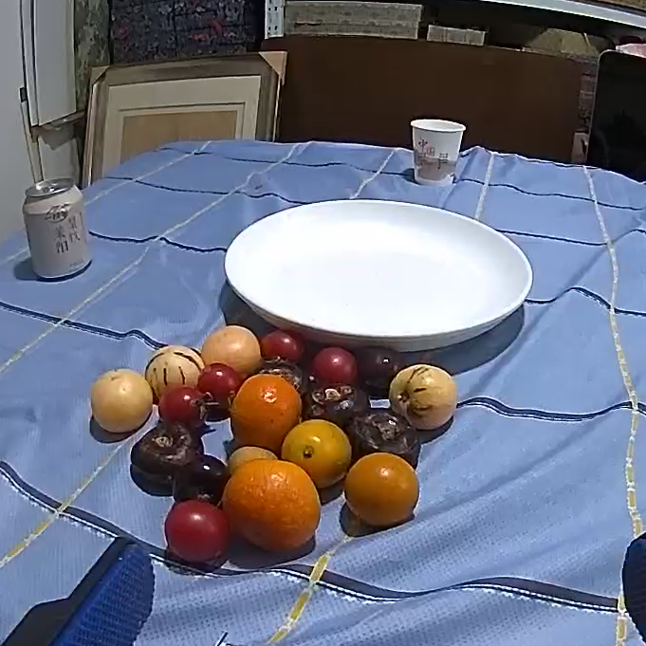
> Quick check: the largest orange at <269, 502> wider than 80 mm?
no
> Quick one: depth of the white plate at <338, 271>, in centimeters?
The camera is 51.7 cm from the white plate at <338, 271>.
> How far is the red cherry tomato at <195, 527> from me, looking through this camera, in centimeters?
Depth: 25.8 cm.
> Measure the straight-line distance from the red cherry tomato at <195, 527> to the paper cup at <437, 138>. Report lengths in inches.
Looks like 24.3 in.
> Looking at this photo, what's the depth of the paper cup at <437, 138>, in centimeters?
Roughly 72.0 cm from the viewpoint.
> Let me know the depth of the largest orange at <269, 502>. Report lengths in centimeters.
Roughly 26.1 cm.
